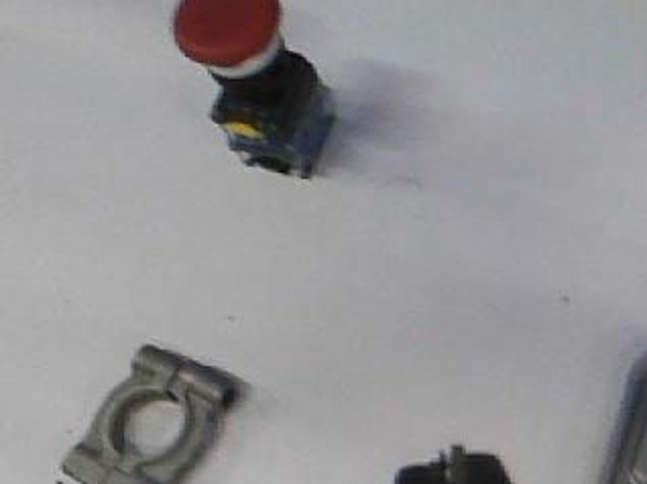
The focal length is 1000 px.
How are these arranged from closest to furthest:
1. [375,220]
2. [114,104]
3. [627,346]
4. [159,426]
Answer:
[627,346] → [159,426] → [375,220] → [114,104]

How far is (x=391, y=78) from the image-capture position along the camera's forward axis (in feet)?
1.368

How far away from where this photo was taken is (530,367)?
34.2 cm

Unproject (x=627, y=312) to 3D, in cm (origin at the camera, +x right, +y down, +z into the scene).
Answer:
(10.7, 2.5, 34.3)

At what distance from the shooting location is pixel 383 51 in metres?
0.425

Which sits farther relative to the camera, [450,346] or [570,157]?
[570,157]

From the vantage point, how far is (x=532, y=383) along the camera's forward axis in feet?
1.114

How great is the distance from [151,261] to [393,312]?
10.1 cm

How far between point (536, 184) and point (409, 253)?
55 millimetres

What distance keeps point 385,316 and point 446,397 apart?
4.0cm

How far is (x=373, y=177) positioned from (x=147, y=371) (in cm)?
11.3

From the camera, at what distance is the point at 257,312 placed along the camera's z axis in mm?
379

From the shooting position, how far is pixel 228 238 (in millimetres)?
398

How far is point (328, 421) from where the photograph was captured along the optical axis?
351mm

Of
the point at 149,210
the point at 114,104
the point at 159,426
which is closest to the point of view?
the point at 159,426

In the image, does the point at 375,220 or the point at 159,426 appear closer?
the point at 159,426

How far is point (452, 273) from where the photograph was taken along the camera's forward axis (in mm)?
367

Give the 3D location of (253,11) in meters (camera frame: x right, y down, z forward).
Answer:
(-0.023, -0.078, 0.347)

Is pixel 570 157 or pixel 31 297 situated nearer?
pixel 570 157

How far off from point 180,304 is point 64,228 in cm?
6.5

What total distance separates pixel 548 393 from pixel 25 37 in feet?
0.959

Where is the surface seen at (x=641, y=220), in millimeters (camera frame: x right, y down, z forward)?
(117, -8, 359)

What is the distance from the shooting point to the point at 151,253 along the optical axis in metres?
0.404
